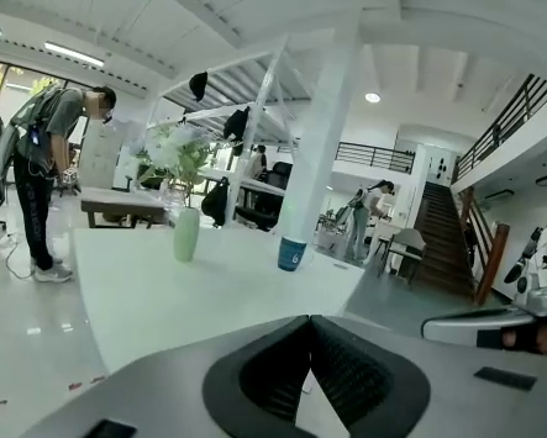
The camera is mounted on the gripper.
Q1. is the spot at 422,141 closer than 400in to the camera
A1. Yes.

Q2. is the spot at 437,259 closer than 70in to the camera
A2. No.

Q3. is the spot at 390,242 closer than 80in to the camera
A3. No.

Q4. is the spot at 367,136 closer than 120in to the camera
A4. No.

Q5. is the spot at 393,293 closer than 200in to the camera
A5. Yes.

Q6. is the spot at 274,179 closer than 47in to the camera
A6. No.

